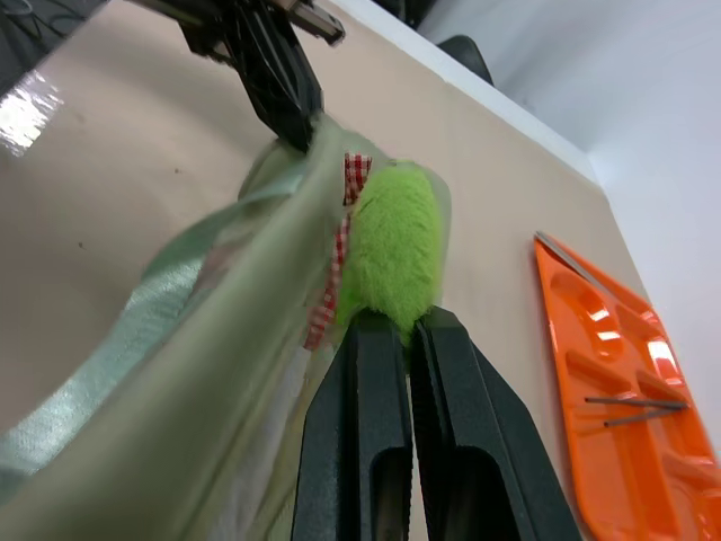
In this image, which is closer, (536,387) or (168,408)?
(168,408)

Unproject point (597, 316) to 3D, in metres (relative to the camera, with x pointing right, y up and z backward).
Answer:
(0.285, -0.055, -0.526)

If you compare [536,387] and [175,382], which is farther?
[536,387]

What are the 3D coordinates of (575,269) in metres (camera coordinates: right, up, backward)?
(0.273, -0.001, -0.557)

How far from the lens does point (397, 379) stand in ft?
0.230

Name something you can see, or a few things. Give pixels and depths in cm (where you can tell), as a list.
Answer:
- red-and-white checked ribbon (337, 256)
- lime plush (390, 256): 9.5 cm

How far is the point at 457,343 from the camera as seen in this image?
78 millimetres

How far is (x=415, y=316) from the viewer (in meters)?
0.089

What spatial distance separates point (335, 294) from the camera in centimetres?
13.5

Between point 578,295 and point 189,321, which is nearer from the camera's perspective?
point 189,321

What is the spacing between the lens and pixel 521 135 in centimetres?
79.9

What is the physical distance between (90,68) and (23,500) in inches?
13.14

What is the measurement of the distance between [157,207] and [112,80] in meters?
0.122

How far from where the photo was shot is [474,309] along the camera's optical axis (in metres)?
0.423

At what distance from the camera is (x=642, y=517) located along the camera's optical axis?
37.6 cm

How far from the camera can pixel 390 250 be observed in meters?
0.096

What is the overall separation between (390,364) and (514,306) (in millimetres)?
424
